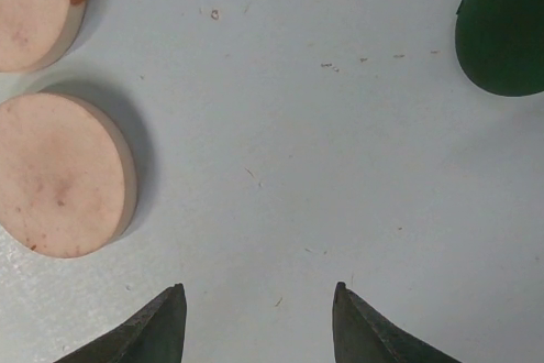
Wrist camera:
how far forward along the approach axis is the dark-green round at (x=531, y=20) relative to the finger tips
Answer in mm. 93mm
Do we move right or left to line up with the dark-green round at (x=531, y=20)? right
